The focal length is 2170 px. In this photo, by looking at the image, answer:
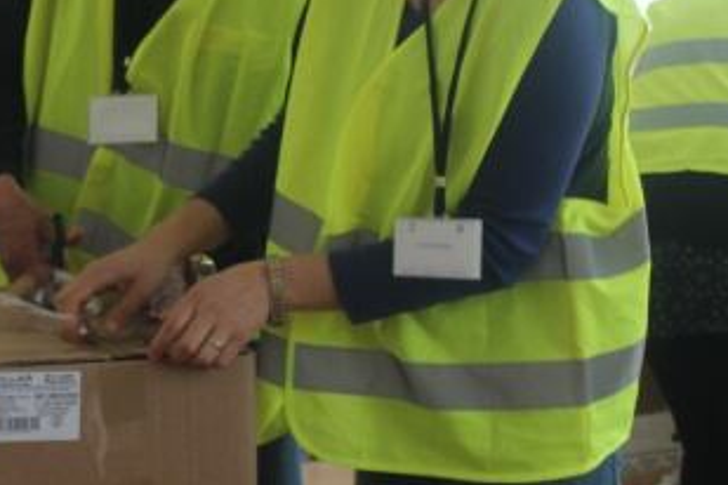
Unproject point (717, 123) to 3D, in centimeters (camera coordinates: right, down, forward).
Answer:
(52, -18, 322)

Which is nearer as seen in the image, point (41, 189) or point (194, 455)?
point (194, 455)

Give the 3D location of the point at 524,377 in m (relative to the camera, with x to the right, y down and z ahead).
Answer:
(0.15, 0.13, 2.12)

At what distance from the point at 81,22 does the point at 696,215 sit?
3.80 feet

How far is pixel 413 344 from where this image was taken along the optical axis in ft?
6.94

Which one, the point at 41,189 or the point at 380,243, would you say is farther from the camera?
the point at 41,189

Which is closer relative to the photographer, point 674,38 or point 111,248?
point 111,248

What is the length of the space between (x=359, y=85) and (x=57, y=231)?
1.49 feet

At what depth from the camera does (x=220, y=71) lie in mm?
2388

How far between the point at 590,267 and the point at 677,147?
117 centimetres

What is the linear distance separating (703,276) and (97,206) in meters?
1.11

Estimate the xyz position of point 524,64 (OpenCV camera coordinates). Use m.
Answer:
(0.15, -0.17, 2.03)

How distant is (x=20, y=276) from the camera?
2353 millimetres

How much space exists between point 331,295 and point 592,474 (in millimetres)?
334

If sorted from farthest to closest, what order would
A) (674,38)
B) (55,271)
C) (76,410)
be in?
1. (674,38)
2. (55,271)
3. (76,410)

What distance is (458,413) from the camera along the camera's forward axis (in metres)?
2.10

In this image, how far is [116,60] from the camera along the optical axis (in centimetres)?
242

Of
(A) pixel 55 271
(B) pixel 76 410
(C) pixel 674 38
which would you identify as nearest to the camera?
(B) pixel 76 410

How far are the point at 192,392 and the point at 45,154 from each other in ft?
2.09

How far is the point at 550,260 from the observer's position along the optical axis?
211 centimetres

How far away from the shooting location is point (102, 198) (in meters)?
2.44

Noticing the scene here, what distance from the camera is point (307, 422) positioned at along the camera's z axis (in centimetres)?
215

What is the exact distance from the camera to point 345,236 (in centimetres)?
216
